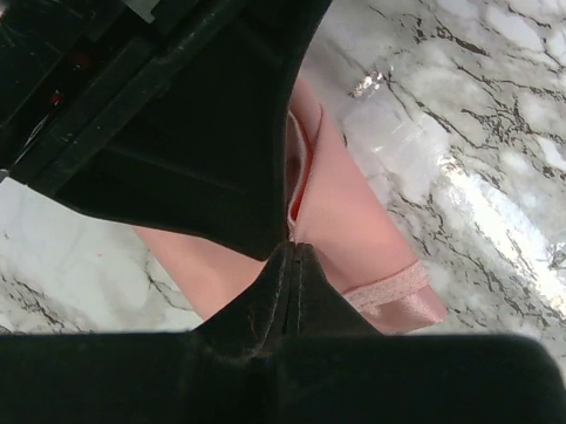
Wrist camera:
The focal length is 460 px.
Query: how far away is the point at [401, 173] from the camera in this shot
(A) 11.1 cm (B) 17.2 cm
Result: (B) 17.2 cm
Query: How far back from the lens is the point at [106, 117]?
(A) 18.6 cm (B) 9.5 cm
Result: (B) 9.5 cm
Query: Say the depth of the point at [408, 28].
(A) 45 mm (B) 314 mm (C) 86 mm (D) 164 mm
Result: (D) 164 mm
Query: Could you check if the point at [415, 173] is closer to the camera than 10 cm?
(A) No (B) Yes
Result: (A) No
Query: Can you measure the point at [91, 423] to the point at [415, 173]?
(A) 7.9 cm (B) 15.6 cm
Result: (B) 15.6 cm
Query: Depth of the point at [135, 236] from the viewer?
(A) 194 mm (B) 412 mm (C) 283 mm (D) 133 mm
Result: (A) 194 mm
